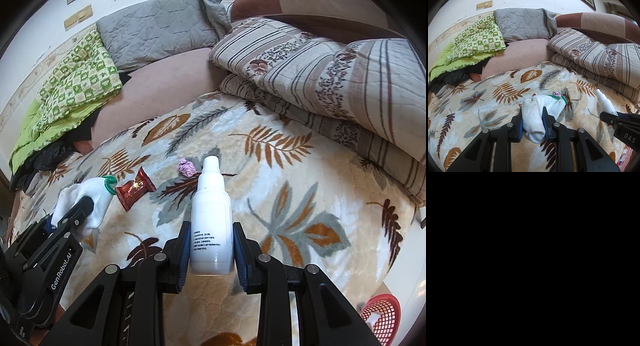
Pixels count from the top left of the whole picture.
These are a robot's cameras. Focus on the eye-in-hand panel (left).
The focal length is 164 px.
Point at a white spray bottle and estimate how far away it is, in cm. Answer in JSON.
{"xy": [211, 226], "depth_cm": 9.9}
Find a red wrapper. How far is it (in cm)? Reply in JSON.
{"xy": [135, 188], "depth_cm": 26.3}
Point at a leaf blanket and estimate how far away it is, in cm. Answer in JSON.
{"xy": [293, 186], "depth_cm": 22.2}
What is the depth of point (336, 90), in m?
0.162
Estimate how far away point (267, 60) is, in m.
0.328
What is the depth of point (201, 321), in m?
0.128
